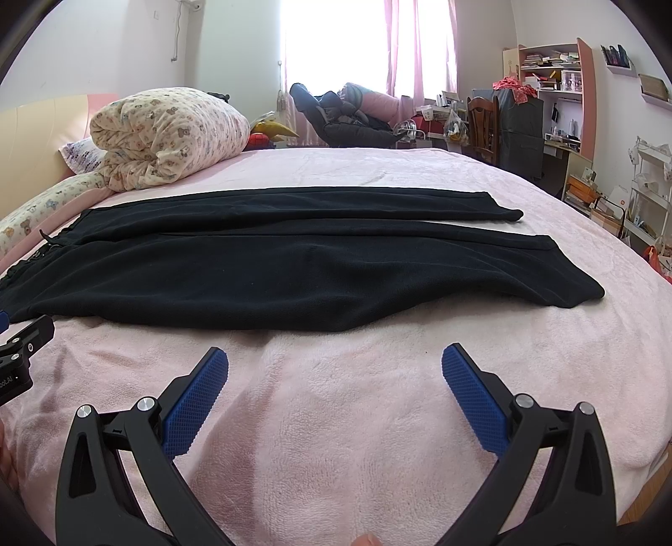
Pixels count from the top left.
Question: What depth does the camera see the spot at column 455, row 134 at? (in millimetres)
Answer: 1788 millimetres

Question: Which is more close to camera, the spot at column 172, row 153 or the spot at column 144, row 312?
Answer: The spot at column 144, row 312

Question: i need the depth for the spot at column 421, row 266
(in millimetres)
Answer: 203 millimetres

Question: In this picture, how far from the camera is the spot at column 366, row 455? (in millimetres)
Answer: 95 millimetres

